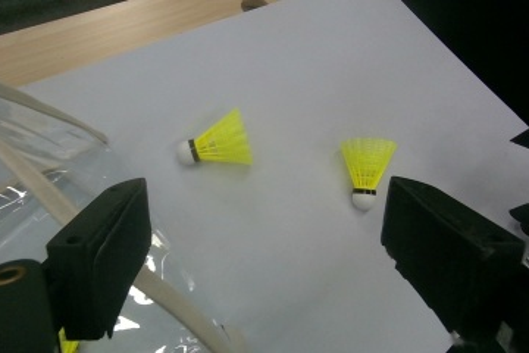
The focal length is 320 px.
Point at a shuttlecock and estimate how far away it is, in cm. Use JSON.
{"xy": [368, 152], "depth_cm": 36.4}
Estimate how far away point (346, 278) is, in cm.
35.1
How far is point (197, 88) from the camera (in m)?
0.403
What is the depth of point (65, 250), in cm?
6.2
